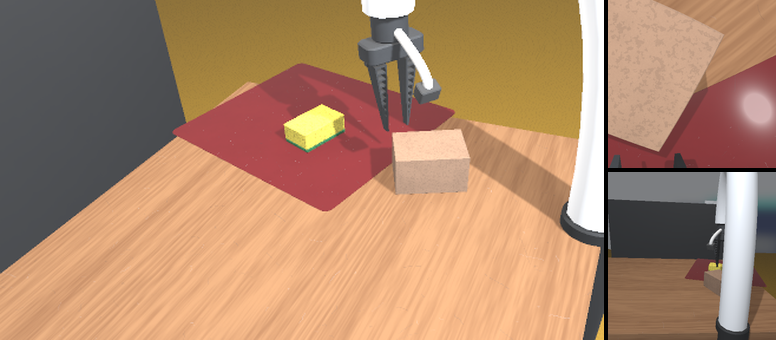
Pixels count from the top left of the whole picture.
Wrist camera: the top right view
### Which is at a greater distance from the camera, pixel (x=724, y=80) or pixel (x=693, y=50)?
pixel (x=724, y=80)

### how far away is pixel (x=724, y=80) from pixel (x=641, y=136)
(in cm) Leave out the unit.
9.9

### what is distance of pixel (x=641, y=136) to the camera
(in cm) Leave out the unit.
12.6

### Tell me the distance between pixel (x=645, y=117) and pixel (x=617, y=112). (in cm) Leave out the unit.
1.7

